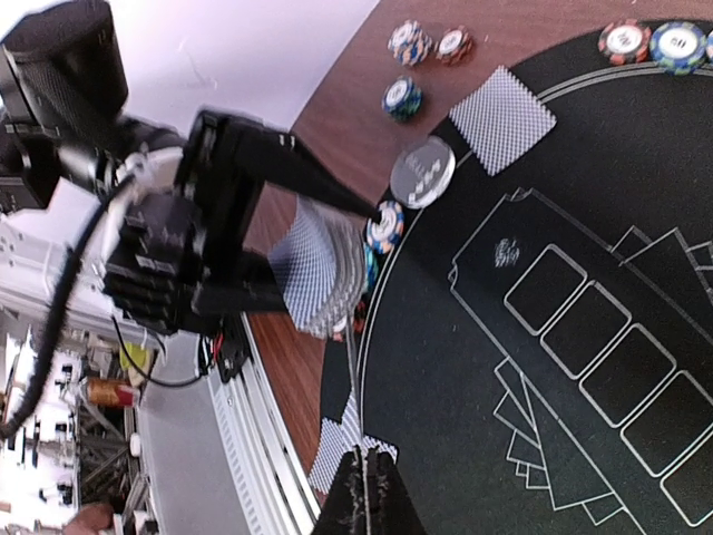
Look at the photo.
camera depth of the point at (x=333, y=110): 46.2 cm
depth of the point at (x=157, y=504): 55.9 cm
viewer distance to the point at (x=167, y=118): 51.9 cm
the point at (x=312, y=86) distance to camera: 56.9 cm
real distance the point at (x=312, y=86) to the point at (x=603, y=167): 49.6 cm
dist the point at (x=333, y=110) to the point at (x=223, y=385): 38.6 cm
